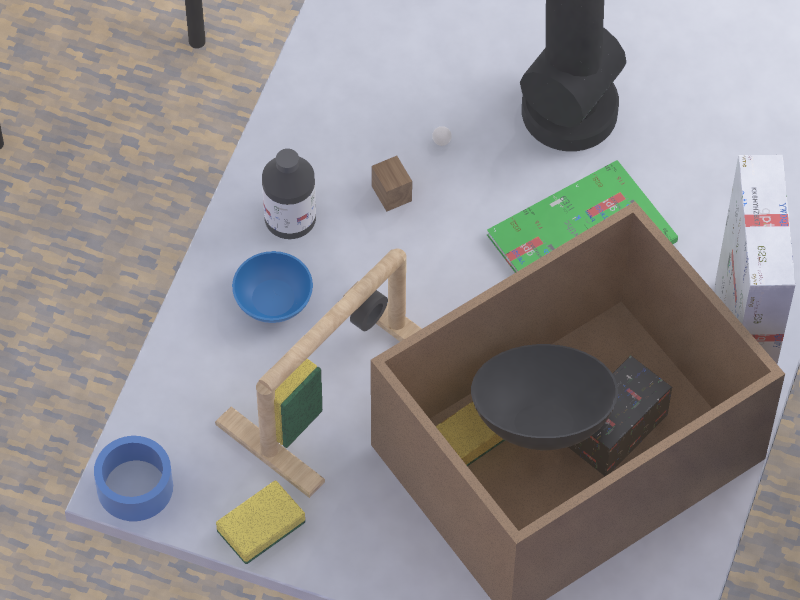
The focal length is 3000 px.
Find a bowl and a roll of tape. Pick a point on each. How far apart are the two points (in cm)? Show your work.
Bowl: at (272, 286), depth ~ 392.4 cm
Roll of tape: at (369, 311), depth ~ 372.8 cm
Offset in the image plane ~ 13.3 cm
Depth offset = 392.4 - 372.8 = 19.6 cm
Total distance = sqrt(offset in the image plane**2 + depth offset**2) = sqrt(13.3**2 + 19.6**2) = 23.7 cm
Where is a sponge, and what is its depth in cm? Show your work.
Position in the image: (260, 522)
Opposite edges: (229, 544), (292, 499)
Size in pixels = sqrt((292 - 229)**2 + (544 - 499)**2) = 77 px
Physical size ~ 9.9 cm
Depth = focal length * physical size / size in pixels = 3000 * 9.9 / 77 = 385.7 cm
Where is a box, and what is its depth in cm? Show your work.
Position in the image: (758, 251)
Opposite edges: (747, 328), (778, 155)
Size in pixels = sqrt((778 - 747)**2 + (328 - 155)**2) = 176 px
Physical size ~ 21.6 cm
Depth = focal length * physical size / size in pixels = 3000 * 21.6 / 176 = 368.2 cm
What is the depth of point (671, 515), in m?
3.75
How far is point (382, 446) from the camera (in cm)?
376.8
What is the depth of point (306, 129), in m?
4.06
